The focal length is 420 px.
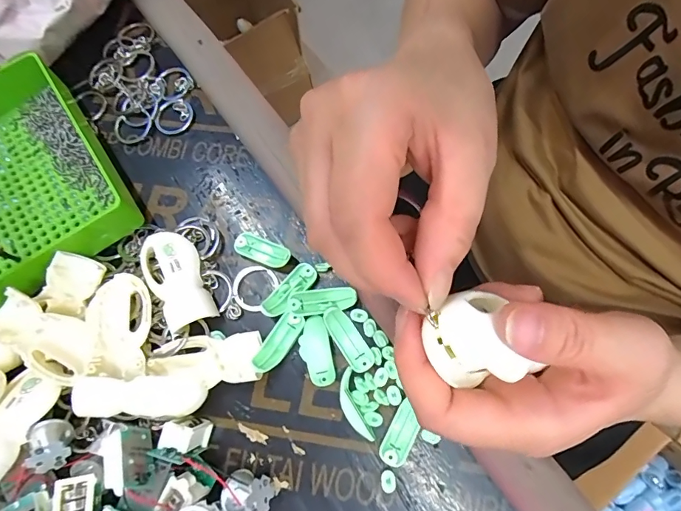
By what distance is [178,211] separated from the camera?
29.7 centimetres

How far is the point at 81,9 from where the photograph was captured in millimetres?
310

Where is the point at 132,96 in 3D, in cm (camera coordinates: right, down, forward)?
(-15.8, -12.1, 32.3)

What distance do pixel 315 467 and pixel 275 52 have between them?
88.9 cm

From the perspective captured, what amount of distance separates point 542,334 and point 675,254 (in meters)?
0.214

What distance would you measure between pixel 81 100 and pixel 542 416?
1.220 feet

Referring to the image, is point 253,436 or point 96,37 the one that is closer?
point 253,436

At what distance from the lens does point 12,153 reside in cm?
30.8

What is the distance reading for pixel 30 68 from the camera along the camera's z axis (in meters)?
0.303

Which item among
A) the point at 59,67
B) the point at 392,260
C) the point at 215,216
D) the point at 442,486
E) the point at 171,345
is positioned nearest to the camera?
the point at 392,260

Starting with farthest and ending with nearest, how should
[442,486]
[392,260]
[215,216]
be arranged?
[215,216], [442,486], [392,260]

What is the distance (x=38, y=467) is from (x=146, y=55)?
0.954 ft

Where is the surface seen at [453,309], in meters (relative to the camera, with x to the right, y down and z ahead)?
(0.039, 0.018, 0.142)

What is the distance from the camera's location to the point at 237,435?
25.0 cm

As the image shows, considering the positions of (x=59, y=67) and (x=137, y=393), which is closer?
(x=137, y=393)

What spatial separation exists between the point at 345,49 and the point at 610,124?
1234mm

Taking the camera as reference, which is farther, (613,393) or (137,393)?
(137,393)

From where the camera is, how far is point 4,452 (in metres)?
0.227

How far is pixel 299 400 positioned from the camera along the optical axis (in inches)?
9.97

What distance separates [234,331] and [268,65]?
80.2 centimetres

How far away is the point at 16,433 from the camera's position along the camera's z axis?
232 mm

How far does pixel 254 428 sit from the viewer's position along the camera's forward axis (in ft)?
0.821

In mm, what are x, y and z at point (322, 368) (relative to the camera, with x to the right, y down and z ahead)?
(-11, 68, 251)
